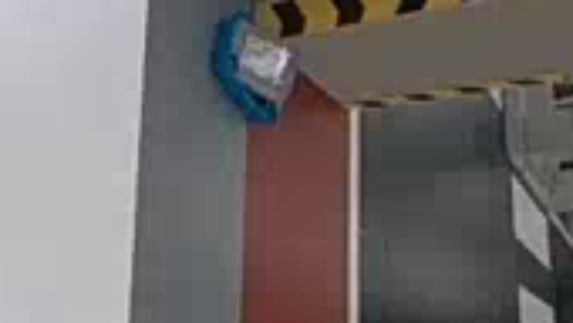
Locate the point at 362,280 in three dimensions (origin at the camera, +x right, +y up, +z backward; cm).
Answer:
(29.1, -47.7, -299.8)

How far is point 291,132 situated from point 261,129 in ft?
0.767

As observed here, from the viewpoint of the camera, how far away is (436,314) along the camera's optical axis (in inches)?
156.10

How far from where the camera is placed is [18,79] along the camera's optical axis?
0.334 m

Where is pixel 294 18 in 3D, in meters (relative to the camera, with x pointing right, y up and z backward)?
(0.019, 0.447, -2.298)

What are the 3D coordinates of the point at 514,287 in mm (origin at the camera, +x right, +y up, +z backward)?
(1764, -995, -6056)

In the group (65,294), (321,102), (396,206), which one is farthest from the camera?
(396,206)

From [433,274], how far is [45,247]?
12.311 feet

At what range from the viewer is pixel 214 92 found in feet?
6.766

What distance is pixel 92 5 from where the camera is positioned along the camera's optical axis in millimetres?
386

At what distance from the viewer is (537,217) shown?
7.559 m

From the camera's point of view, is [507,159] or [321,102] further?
[507,159]

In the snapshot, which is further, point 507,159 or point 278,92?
point 507,159

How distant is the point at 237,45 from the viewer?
6.811ft

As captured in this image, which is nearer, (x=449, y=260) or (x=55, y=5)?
(x=55, y=5)

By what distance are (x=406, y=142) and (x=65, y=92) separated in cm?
346.7

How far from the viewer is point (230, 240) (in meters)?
2.062

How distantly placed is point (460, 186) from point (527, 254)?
236.9 cm

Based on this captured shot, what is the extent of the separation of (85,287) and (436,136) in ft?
13.279

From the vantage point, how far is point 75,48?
37.2 centimetres

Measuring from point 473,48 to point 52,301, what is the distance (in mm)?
2226

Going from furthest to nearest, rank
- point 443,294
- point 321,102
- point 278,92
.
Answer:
1. point 443,294
2. point 321,102
3. point 278,92

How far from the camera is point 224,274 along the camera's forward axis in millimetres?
2018
